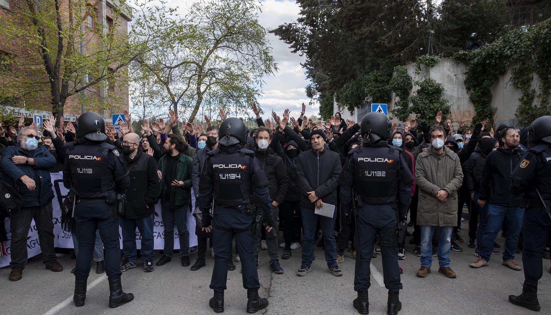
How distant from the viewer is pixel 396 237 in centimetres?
401

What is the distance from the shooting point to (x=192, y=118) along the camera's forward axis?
18.5m

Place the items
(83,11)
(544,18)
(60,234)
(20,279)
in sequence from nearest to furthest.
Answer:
(20,279) → (60,234) → (83,11) → (544,18)

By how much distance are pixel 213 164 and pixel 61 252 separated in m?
4.07

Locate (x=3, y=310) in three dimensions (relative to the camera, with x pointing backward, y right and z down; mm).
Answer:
(-4094, -3185, 1791)

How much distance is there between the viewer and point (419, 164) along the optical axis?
5.36m

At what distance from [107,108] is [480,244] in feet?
45.9

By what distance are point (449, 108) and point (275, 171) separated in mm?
13908

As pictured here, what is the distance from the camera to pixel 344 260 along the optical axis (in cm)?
582

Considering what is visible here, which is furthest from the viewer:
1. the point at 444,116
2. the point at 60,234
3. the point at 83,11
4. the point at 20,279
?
the point at 444,116

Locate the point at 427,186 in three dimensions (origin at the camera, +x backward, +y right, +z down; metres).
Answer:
(-5.18, 2.26, 0.43)

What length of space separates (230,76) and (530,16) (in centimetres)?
2237

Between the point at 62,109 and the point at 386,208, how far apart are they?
1237cm

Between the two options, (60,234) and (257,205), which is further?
(60,234)

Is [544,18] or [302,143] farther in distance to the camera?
[544,18]

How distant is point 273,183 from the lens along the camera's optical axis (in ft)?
18.5

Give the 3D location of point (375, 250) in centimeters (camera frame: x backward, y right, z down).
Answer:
(-622, 177, 165)

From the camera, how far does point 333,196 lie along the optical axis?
532cm

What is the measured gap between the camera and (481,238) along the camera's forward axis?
561 centimetres

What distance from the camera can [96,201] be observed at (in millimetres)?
4219

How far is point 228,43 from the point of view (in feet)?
63.0

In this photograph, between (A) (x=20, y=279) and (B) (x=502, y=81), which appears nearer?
(A) (x=20, y=279)

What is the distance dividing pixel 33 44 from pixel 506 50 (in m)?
17.5
